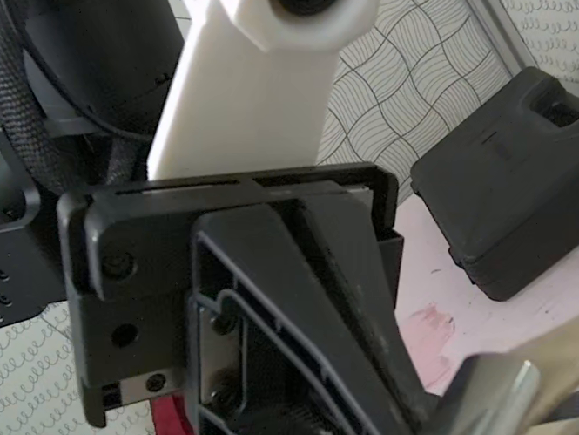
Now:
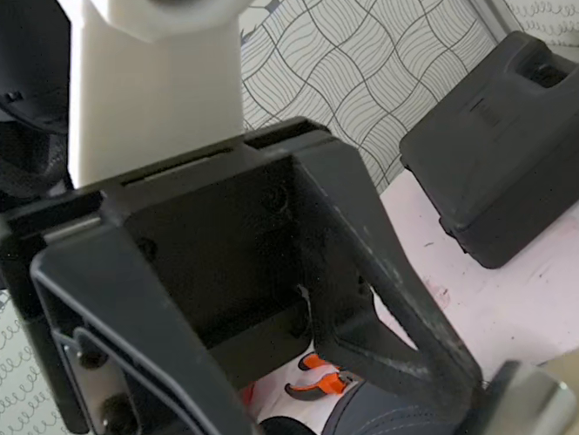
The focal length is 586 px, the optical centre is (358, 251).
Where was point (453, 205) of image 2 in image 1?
[463, 236]
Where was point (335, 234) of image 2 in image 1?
moved
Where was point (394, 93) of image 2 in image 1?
[407, 118]
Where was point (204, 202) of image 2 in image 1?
moved
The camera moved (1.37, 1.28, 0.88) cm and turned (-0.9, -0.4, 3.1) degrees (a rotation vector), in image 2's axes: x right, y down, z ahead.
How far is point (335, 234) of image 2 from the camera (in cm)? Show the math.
In image 1: it moved, so can't triangulate
Estimated depth ~ 16.3 cm
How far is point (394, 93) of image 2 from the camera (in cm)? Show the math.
In image 1: (407, 118)
Lens distortion: small, but non-square pixels can throw off triangulation
Estimated depth ~ 80.5 cm
